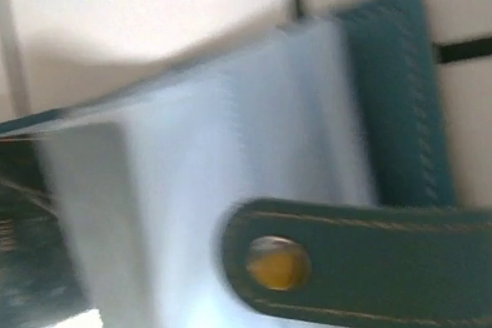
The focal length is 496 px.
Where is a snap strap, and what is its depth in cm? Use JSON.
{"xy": [372, 267], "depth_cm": 8.2}
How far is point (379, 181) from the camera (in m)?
0.09
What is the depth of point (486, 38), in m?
0.08
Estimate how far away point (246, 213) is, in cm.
8.5
